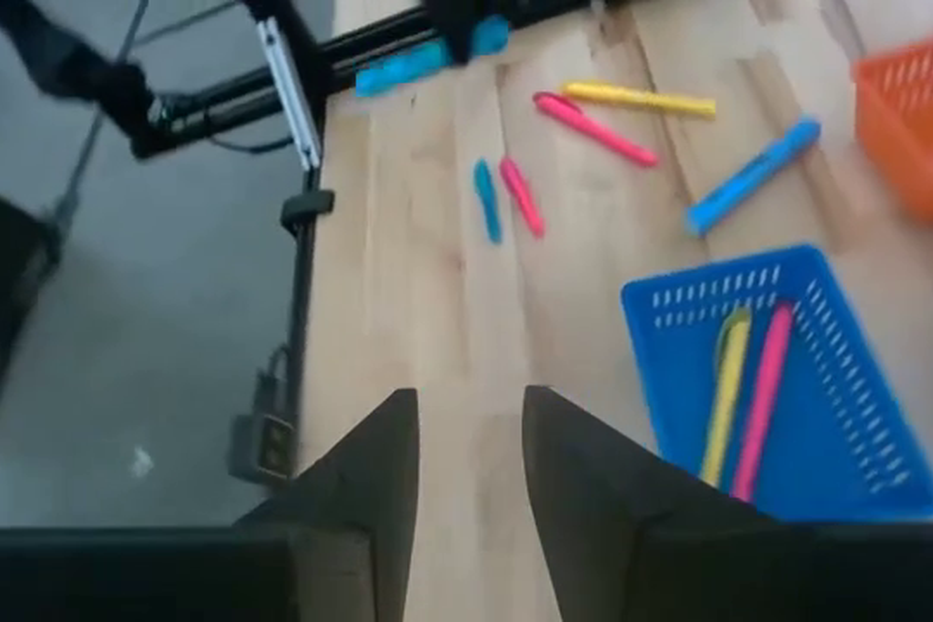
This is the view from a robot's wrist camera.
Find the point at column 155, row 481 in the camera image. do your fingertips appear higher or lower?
Higher.
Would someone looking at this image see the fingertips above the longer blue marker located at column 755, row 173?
No.
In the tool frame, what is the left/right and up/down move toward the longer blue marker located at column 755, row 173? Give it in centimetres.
23.1 cm right, 1.1 cm up.
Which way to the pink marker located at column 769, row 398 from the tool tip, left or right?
Right.
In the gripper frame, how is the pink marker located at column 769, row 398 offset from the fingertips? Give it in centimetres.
20.0 cm right, 10.8 cm down, 20.0 cm forward.
